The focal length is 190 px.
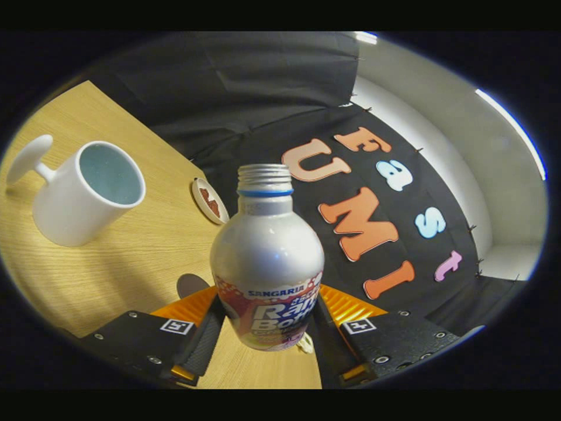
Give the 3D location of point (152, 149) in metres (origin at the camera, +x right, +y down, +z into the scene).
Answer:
(-0.302, -0.174, 0.361)

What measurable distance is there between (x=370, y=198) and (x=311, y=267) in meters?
0.807

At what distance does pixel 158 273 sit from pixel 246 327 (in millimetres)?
200

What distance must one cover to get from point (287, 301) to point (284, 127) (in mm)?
978

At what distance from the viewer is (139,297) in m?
0.162

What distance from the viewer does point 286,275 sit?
0.084 meters

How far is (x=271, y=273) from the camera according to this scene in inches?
3.25

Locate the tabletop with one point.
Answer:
(130,262)

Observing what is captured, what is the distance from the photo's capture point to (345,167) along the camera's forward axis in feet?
2.740

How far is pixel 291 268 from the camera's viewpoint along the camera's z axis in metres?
0.085

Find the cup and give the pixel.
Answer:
[86, 193]

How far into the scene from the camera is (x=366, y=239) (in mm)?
754

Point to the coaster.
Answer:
(210, 200)

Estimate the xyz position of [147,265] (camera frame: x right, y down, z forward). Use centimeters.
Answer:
(-18.3, 8.7, 20.8)

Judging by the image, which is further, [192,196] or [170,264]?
[192,196]

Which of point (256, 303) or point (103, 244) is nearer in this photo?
point (256, 303)

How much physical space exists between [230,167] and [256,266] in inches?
34.31

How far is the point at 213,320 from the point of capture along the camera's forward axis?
0.298 ft

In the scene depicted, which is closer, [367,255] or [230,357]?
[230,357]

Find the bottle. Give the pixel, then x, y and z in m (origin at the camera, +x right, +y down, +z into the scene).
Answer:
[266, 257], at (-0.006, 0.024, 0.084)

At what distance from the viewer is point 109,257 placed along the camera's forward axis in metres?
0.149
